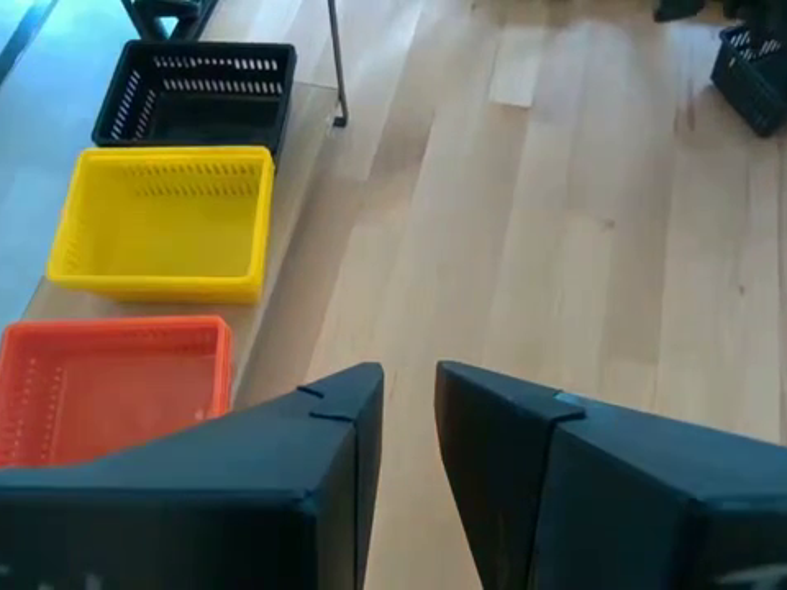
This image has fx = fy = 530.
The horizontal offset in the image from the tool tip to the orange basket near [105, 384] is 0.20 m to the left.
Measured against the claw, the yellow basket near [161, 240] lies left.
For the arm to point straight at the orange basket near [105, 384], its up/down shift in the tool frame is 0.14 m down.
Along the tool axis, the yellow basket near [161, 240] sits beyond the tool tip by 0.34 m.
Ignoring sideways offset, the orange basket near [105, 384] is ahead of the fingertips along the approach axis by 0.26 m.
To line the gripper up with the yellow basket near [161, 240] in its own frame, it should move 0.18 m to the left and 0.05 m down.
